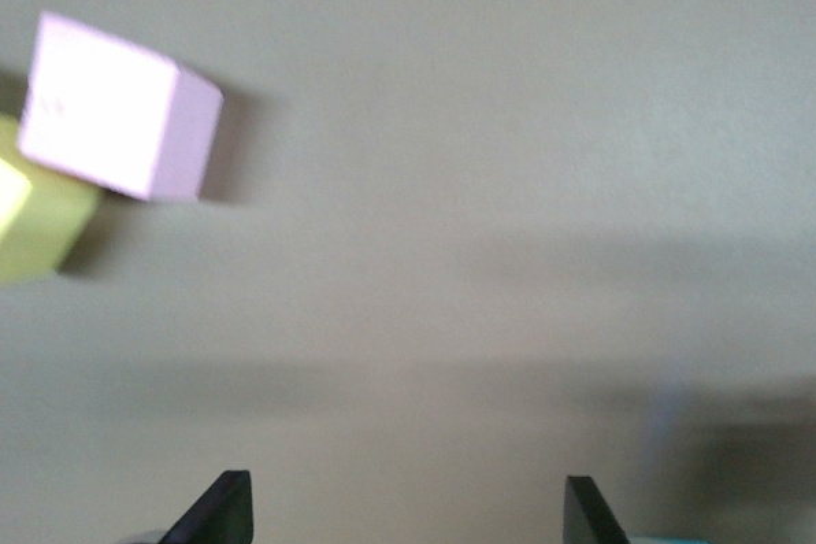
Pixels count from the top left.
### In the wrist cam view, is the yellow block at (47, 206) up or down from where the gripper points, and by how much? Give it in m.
0.102m up

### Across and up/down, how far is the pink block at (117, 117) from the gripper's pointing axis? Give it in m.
0.141m left and 0.140m up

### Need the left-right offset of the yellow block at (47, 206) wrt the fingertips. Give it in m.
0.194m left

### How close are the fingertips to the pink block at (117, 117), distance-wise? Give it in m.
about 0.219m

